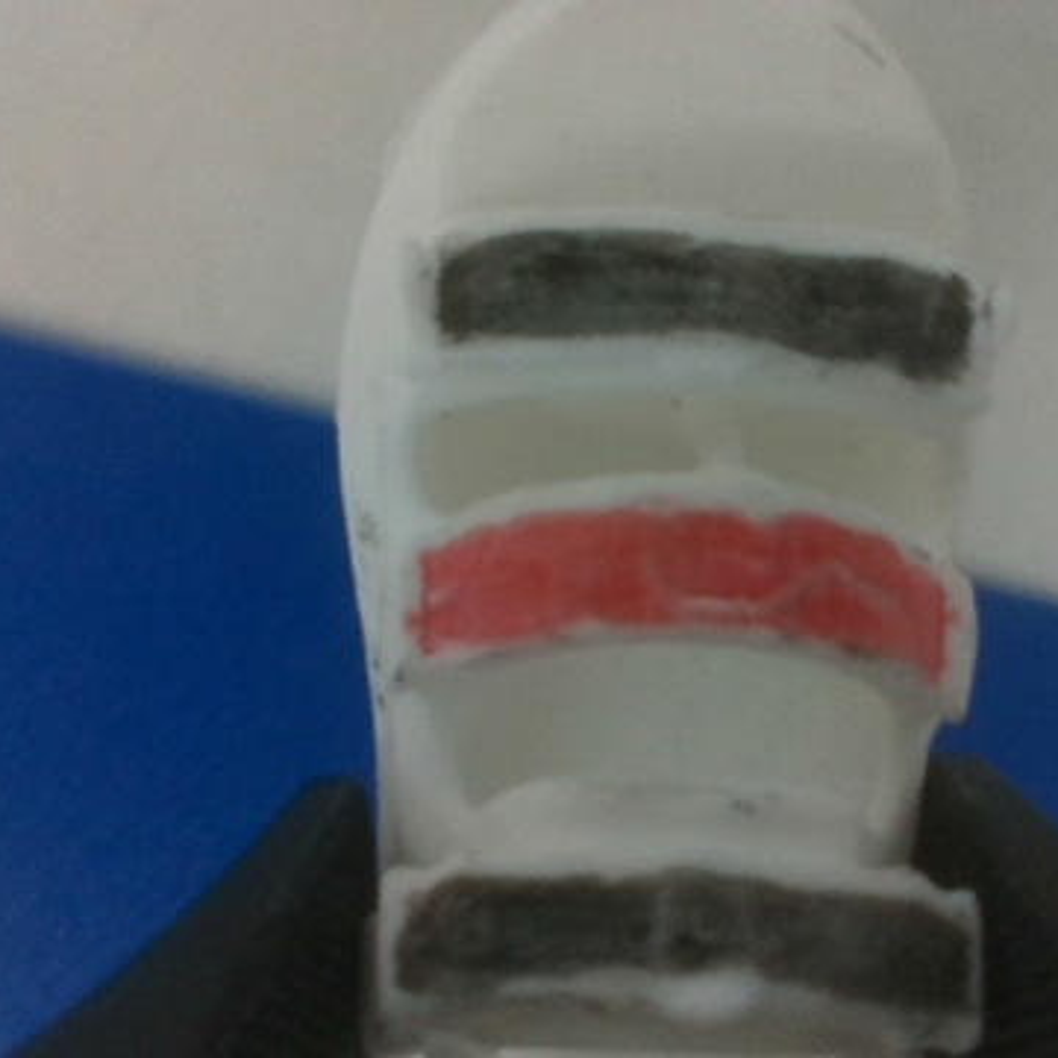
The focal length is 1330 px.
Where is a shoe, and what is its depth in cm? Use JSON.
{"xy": [671, 468], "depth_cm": 9.1}
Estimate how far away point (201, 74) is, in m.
0.167
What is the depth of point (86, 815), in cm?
17.5
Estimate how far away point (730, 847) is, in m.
0.086
